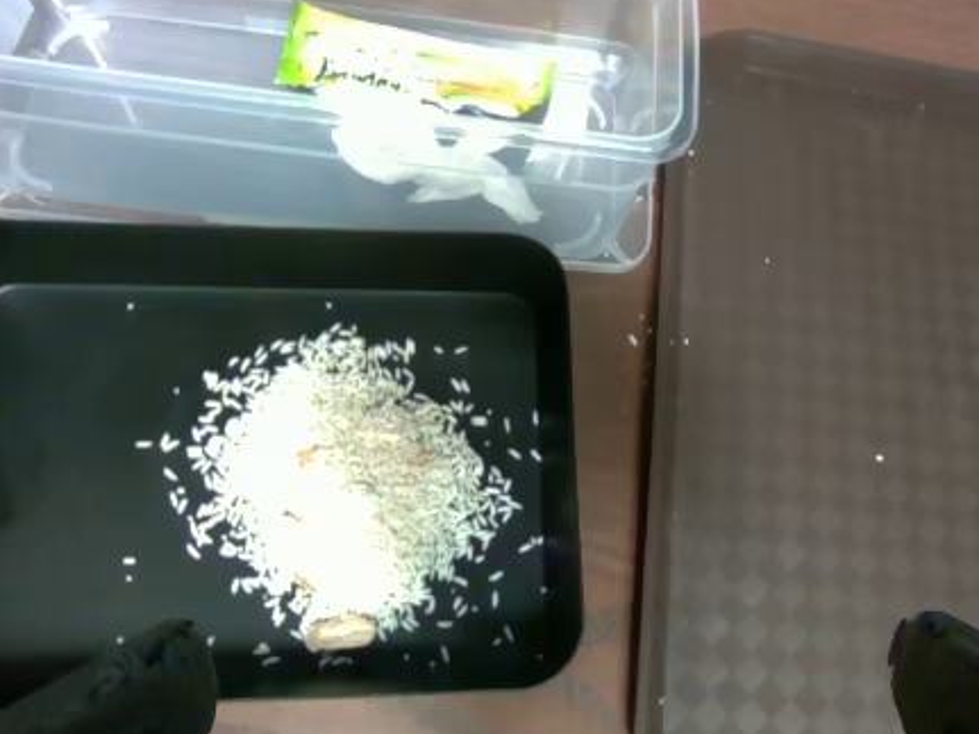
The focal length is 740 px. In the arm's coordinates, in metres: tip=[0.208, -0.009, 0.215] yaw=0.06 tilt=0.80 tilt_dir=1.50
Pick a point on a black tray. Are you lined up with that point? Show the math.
Black tray: at (46, 323)
Where the gripper would land, going straight down: (470, 653)
Gap right in the image ≈ -0.194 m
Gap up in the image ≈ 0.135 m
Image right, in the arm's axes = (cos(yaw), sin(yaw)) = (cos(0.06), sin(0.06)) = (0.998, 0.060)
Image up, in the arm's axes = (-sin(yaw), cos(yaw)) = (-0.060, 0.998)
Move = gap right × image right + gap up × image up = -0.194 × (0.998, 0.060) + 0.135 × (-0.060, 0.998) = (-0.202, 0.123) m
Goal = tip + move = (0.208, -0.009) + (-0.202, 0.123) = (0.006, 0.114) m
Distance to move = √((-0.202)² + 0.123²) = 0.237 m
Lined up (within 0.02 m)? 0.237 ≥ 0.02, so no
